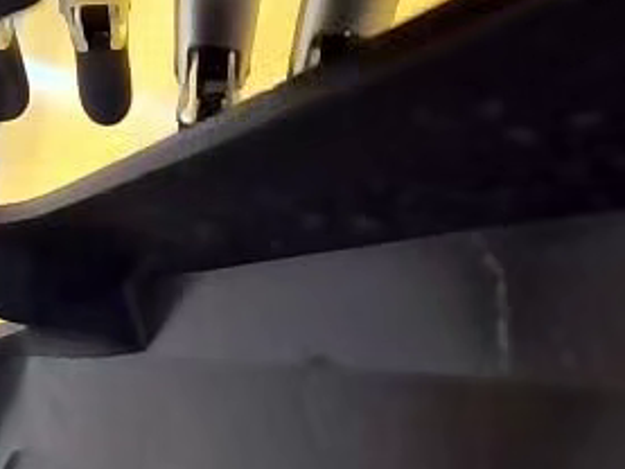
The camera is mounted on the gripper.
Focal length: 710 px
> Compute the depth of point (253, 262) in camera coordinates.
around 5.2in
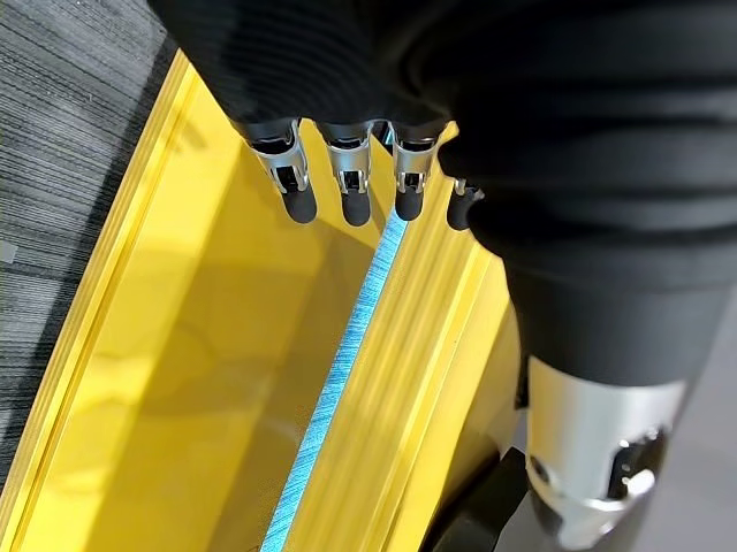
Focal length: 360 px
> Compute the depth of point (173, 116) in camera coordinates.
around 12.4in
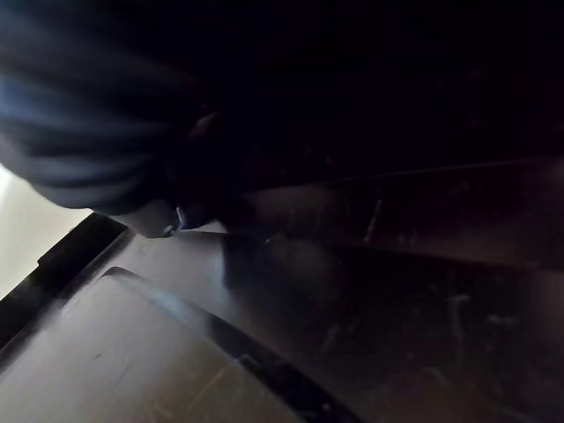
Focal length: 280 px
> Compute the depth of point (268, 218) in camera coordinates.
around 3.7in
